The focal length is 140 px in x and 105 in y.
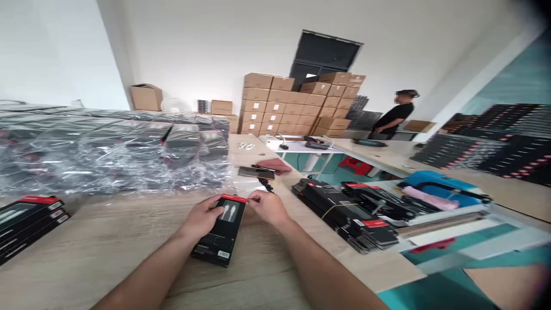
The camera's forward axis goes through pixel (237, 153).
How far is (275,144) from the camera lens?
106.0 centimetres

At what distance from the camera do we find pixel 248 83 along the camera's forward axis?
2.102 m

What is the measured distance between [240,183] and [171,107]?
1.376 m

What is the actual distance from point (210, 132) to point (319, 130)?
2.608 m

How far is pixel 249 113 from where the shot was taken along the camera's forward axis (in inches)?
89.91

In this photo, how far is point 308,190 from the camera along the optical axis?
0.448m

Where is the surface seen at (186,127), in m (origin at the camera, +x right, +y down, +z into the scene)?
(-0.163, -0.109, 0.442)

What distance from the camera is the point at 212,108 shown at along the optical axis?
7.560 feet

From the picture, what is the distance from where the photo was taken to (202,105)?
7.537 feet

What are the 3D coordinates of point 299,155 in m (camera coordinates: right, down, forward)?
(0.685, 0.041, 1.527)

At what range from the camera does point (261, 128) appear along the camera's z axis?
2476 mm

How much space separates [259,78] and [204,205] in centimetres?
233.2

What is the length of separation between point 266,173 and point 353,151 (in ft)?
3.518

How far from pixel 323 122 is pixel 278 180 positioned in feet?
8.291

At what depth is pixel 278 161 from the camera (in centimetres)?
76.0

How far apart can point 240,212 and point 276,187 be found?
0.765ft

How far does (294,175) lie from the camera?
2.165 feet

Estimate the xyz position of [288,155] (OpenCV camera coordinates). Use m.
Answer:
(0.584, 0.039, 1.564)
